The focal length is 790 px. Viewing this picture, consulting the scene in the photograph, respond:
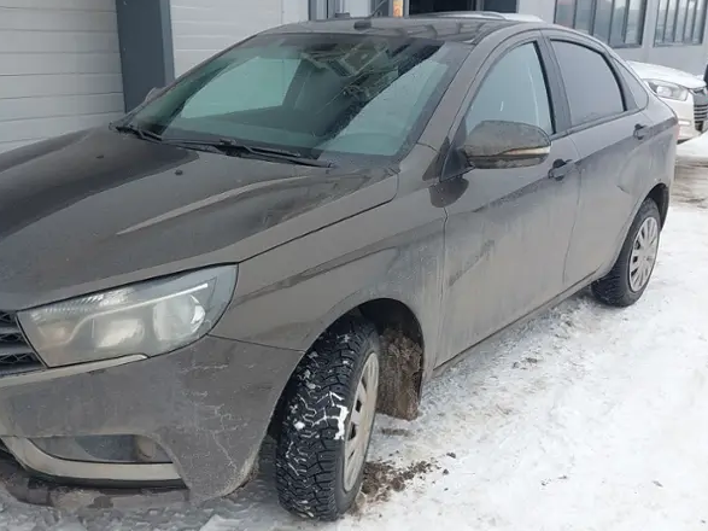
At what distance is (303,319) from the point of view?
236 centimetres

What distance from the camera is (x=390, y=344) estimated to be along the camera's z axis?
2.96 m

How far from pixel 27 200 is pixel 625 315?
358 centimetres

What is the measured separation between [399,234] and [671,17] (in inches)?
741

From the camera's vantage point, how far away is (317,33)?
3.73 m

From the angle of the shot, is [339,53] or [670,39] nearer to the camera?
[339,53]

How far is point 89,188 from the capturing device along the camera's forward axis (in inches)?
103

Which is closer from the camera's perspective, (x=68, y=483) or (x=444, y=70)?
(x=68, y=483)

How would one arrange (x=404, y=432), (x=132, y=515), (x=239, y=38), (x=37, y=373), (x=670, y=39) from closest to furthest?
(x=37, y=373), (x=132, y=515), (x=404, y=432), (x=239, y=38), (x=670, y=39)

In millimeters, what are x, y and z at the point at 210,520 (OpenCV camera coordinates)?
(-494, 878, 2691)

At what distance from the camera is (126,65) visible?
257 inches

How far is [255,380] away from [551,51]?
246cm

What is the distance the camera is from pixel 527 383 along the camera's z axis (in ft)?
12.6

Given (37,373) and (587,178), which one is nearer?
(37,373)

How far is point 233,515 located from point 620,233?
2.80 m

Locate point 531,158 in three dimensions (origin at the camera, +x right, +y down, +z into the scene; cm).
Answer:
(67, -41, 303)

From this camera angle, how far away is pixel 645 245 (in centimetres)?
491

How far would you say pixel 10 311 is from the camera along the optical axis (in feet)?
6.78

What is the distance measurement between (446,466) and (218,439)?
3.88 ft

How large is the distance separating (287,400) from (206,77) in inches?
73.6

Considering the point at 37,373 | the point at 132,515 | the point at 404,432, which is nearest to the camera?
the point at 37,373

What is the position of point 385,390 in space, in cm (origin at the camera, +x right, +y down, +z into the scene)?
(12, 48, 302)

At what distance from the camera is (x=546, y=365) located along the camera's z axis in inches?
160
